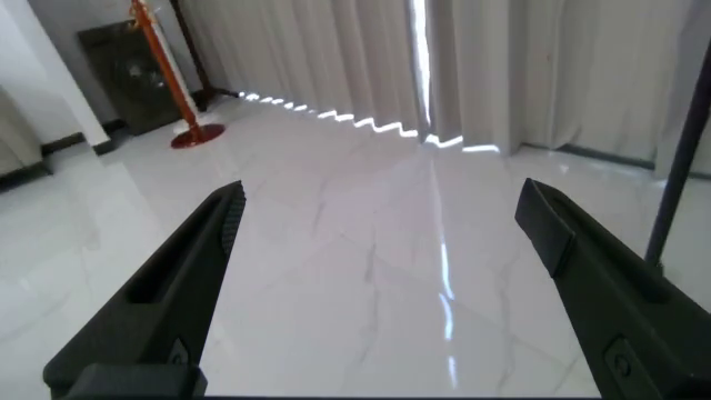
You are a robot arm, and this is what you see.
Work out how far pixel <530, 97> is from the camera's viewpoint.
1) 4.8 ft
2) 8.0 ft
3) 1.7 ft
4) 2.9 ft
1

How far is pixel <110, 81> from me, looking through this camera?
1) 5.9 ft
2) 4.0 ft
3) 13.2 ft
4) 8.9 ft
4

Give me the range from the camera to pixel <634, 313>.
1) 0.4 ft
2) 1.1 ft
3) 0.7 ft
1

